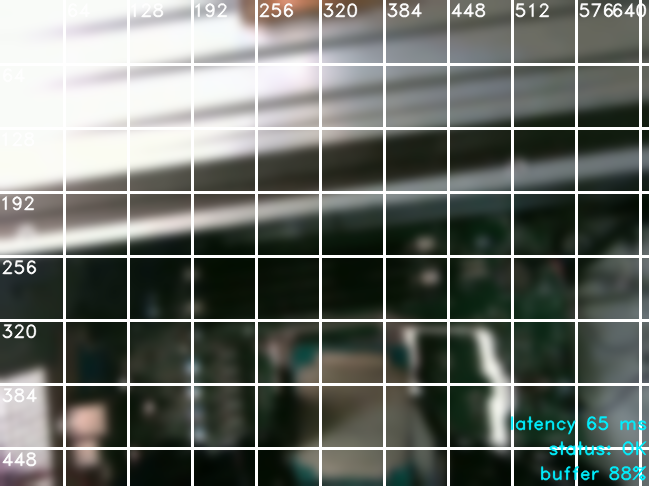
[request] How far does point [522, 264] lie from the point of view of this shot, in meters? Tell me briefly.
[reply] Approximately 0.247 m.
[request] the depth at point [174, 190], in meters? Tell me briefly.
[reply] The depth is 0.111 m.
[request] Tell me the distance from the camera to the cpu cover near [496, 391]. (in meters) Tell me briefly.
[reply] Somewhere near 0.196 m.
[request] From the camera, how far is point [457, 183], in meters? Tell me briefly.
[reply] Close to 0.108 m.
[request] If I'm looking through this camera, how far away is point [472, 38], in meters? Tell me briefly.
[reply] 0.287 m or so.
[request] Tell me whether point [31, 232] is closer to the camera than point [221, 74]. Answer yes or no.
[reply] Yes.
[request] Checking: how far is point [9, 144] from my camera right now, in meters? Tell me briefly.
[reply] Approximately 0.294 m.
